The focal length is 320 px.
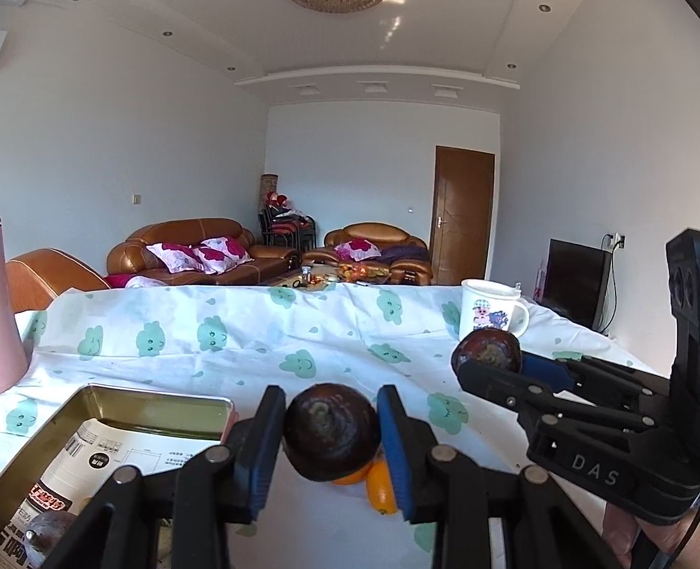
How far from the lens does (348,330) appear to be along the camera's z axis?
1.570 feet

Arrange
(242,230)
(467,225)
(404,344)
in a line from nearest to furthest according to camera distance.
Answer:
(404,344)
(242,230)
(467,225)

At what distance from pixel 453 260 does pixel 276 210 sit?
263.5 cm

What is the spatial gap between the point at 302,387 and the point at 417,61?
4.008m

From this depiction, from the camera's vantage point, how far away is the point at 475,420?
0.895ft

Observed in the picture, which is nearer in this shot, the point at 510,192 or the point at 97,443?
the point at 97,443

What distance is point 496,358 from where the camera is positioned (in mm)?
161

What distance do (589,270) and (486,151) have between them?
3334mm

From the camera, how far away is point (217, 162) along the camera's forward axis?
139.76 inches

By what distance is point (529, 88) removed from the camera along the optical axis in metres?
2.593

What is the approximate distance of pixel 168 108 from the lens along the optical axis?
99.56 inches

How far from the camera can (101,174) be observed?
1942 mm

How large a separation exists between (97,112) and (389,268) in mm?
3376

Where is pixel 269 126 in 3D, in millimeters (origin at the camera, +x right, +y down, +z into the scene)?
(-1268, -2621, 4587)

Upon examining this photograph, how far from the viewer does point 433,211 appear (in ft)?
14.305

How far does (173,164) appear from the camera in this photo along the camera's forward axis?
2.820 m

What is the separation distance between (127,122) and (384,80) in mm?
3083

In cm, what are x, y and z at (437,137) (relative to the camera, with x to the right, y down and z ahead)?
(130.0, -217.8, 415.2)

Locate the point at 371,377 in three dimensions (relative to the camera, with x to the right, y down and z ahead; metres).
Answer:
(0.026, 0.107, 0.353)

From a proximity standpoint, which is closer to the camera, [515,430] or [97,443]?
[97,443]

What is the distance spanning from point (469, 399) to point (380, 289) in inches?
10.56

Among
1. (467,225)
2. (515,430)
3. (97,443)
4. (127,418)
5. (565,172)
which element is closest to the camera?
(97,443)

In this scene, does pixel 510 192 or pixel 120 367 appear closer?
pixel 120 367
